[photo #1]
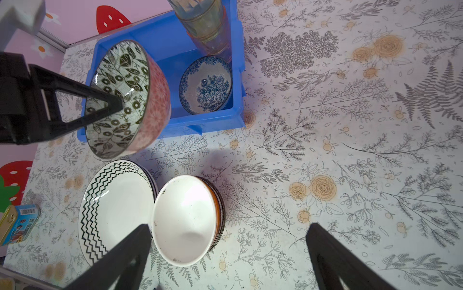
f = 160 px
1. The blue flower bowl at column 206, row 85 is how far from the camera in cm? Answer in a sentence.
The distance between the lens and the blue flower bowl at column 206, row 85 is 36.5 cm.
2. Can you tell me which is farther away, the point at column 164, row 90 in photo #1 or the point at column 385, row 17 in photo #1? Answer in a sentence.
When the point at column 164, row 90 in photo #1 and the point at column 385, row 17 in photo #1 are compared by camera distance, the farther is the point at column 385, row 17 in photo #1.
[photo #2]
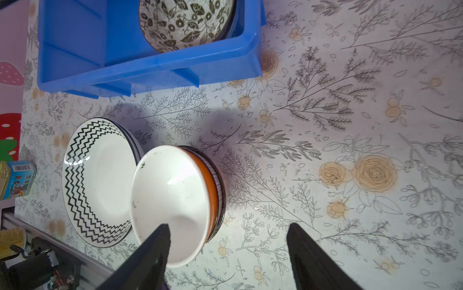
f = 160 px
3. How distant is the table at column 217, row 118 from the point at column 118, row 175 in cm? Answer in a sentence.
The direct distance between the point at column 118, row 175 and the table at column 217, row 118 works out to 22.6 cm.
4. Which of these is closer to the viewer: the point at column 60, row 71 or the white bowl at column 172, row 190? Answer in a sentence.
From the camera's viewpoint, the closer of the point at column 60, row 71 and the white bowl at column 172, row 190 is the white bowl at column 172, row 190.
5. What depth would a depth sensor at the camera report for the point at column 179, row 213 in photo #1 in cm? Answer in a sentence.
Measured from the camera, the point at column 179, row 213 in photo #1 is 28.6 cm away.
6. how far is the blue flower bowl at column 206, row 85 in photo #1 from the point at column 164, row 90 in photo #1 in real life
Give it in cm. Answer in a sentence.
The point at column 164, row 90 in photo #1 and the blue flower bowl at column 206, row 85 in photo #1 are 21.4 cm apart.
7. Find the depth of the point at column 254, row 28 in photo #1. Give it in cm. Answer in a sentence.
Along the camera's viewing axis, the point at column 254, row 28 in photo #1 is 39.1 cm out.
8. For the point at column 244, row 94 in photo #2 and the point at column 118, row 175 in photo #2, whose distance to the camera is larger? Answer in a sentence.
Comparing how far the point at column 244, row 94 in photo #2 and the point at column 118, row 175 in photo #2 are from the camera, the farther is the point at column 118, row 175 in photo #2.
